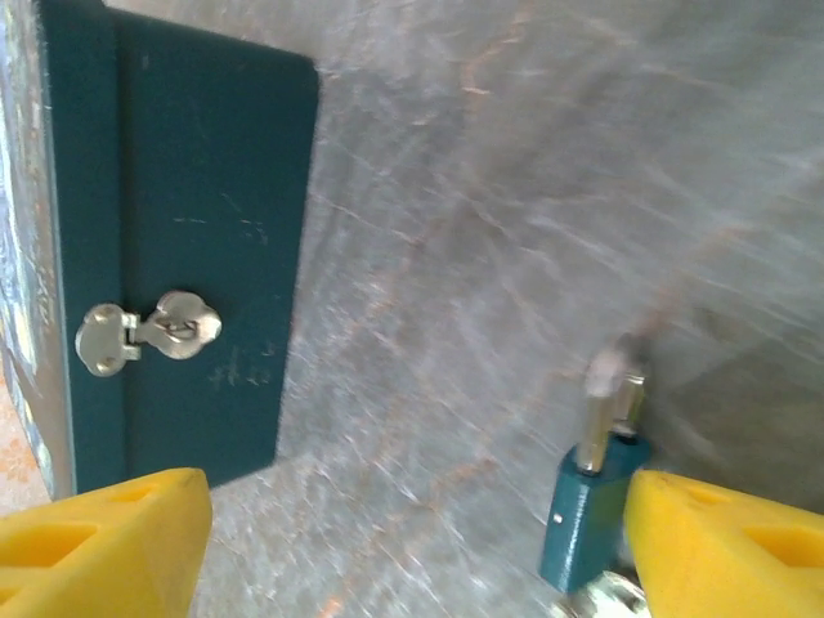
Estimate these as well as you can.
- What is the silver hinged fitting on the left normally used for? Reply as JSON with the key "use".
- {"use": "keeping a lid or door fastened shut"}
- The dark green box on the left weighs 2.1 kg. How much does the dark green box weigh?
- The dark green box weighs 2.1 kg.
- My fingers need to get to the spot @ (595, 522). Left or right, up or down, forward or back, by how much each?
- 3 cm right / 1 cm down / 0 cm forward
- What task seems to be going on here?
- Handling a small padlock-like object
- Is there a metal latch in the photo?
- Yes, there is a metal latch in view.
